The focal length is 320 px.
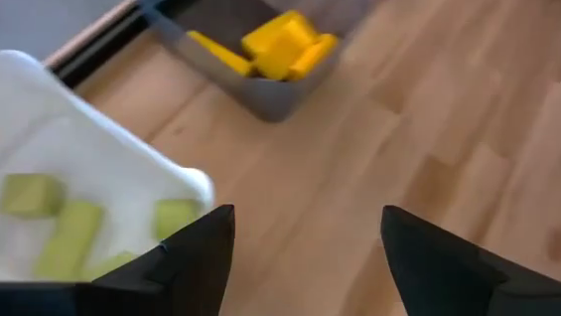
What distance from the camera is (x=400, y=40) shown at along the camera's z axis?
378 millimetres

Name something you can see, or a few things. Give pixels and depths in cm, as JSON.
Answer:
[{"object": "white bin", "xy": [84, 154], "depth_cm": 28.4}]

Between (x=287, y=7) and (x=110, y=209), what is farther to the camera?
(x=287, y=7)

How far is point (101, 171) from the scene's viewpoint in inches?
11.06

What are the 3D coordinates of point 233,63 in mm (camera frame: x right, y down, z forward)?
(-46, -93, 320)

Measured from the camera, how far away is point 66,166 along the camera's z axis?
0.279 metres

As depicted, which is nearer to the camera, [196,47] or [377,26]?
[196,47]

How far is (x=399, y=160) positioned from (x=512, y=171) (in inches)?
4.90

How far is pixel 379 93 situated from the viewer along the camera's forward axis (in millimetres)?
347

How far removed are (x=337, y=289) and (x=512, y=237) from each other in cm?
18.3

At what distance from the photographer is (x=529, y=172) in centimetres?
33.1

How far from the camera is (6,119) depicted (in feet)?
0.856

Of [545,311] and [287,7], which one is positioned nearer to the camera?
[545,311]

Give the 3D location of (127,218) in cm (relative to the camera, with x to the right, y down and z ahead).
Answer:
(-12.8, 5.0, 26.9)

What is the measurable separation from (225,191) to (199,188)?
0.065 meters

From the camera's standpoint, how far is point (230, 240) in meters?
0.097

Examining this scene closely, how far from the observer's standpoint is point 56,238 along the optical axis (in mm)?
247

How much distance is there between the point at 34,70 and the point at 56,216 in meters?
0.114
